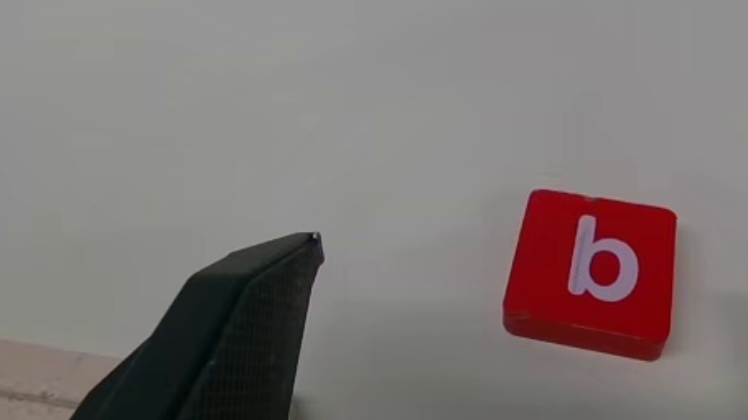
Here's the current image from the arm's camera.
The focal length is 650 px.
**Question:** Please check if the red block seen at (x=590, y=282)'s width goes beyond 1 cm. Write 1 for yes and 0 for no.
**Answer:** 1

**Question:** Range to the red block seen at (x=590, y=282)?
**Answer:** 4.9 in

